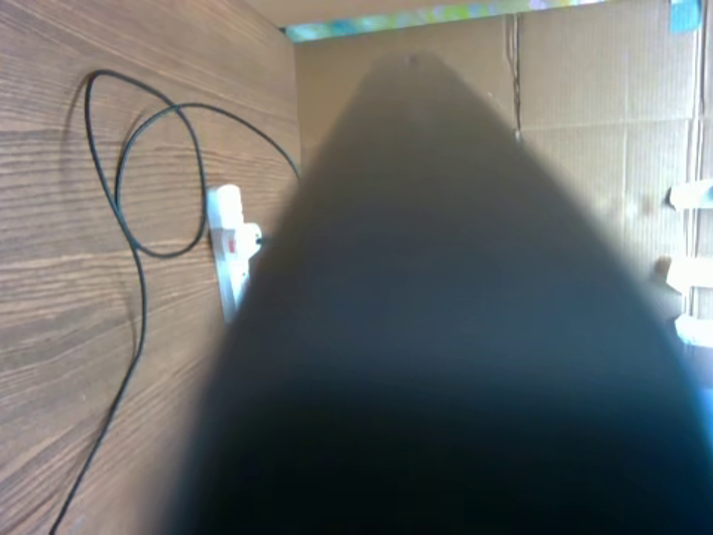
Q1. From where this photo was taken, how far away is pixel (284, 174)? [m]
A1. 0.945 meters

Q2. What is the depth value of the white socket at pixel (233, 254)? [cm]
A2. 68.7 centimeters

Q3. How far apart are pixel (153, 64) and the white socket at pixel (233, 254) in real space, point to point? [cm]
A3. 25.9 centimeters

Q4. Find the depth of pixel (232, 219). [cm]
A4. 70.8 centimeters

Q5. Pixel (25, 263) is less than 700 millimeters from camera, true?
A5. yes

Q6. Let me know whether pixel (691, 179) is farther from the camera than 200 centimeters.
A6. no

